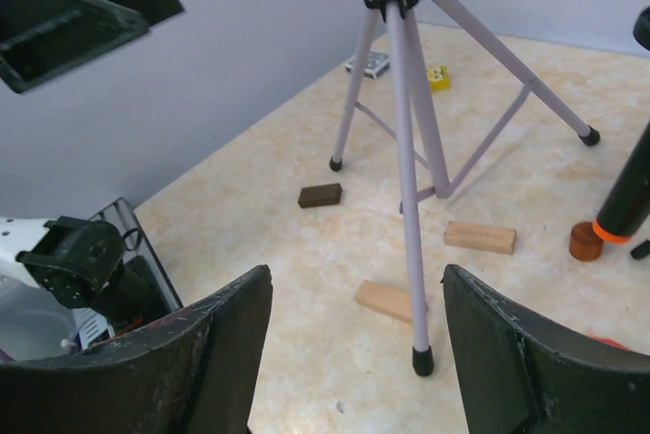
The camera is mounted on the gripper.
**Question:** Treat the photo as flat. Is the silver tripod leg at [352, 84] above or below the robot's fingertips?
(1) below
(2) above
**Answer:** 2

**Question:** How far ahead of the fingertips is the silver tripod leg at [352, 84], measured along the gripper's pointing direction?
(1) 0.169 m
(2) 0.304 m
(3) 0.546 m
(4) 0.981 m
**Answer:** 2

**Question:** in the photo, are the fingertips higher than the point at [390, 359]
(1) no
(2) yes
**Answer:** 2

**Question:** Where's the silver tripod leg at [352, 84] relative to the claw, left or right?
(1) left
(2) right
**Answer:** 1

